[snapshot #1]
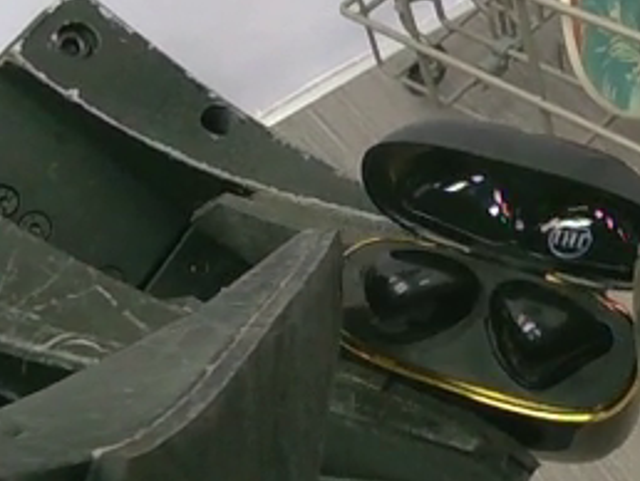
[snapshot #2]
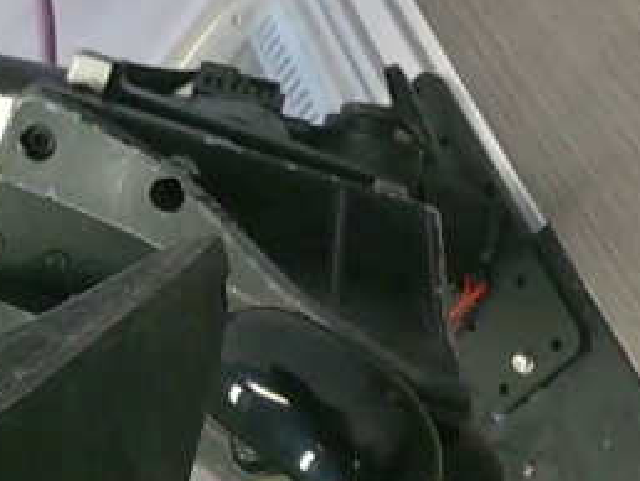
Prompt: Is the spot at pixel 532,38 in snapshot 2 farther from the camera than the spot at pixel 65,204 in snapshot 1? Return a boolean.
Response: True

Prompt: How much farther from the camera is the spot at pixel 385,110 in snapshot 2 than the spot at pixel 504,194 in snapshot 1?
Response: 12 inches

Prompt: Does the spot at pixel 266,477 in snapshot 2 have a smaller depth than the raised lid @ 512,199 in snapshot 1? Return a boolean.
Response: False

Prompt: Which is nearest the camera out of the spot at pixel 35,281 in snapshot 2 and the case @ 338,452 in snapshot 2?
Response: The case @ 338,452 in snapshot 2

